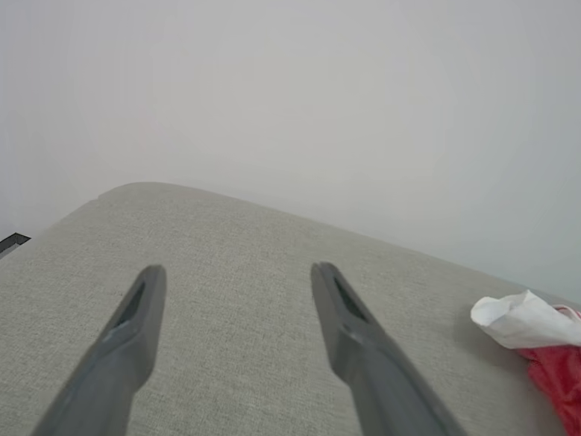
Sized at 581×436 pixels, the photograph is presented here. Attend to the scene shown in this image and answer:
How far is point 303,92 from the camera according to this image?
1.883ft

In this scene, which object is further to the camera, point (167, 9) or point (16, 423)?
point (167, 9)

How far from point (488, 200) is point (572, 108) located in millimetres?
165

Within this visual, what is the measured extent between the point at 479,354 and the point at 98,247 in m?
0.356

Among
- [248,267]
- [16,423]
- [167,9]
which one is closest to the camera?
[16,423]

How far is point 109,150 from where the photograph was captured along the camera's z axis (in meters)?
0.653

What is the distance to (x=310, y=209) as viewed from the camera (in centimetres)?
65.6

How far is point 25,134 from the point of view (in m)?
0.659

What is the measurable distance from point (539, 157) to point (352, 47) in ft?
1.062

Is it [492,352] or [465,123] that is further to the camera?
[465,123]

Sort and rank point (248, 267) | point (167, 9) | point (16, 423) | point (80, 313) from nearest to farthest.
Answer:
1. point (16, 423)
2. point (80, 313)
3. point (248, 267)
4. point (167, 9)

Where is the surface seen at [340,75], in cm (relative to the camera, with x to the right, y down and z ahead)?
(7.3, -21.1, 55.9)

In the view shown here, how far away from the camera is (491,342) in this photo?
343mm

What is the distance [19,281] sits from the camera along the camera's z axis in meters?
0.281

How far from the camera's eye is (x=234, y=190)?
0.655 meters

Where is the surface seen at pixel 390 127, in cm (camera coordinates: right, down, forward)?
(15.0, -13.9, 58.6)

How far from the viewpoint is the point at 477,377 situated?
0.300 metres

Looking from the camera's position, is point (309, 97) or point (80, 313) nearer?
point (80, 313)

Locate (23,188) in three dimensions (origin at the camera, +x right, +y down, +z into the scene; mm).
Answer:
(-573, -64, 715)

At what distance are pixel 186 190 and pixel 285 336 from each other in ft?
0.948

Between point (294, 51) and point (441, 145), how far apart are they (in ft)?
0.865

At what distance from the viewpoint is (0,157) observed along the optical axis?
68.1cm

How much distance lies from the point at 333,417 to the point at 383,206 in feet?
1.471
